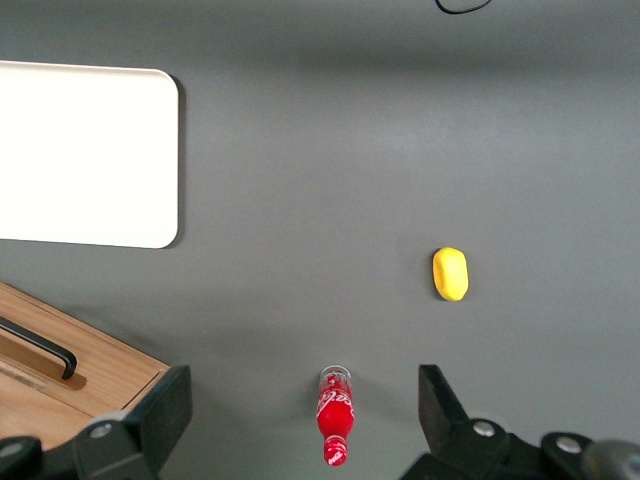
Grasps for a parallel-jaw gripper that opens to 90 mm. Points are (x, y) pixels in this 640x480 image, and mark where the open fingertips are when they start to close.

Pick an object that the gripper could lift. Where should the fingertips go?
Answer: [[426, 276], [468, 268]]

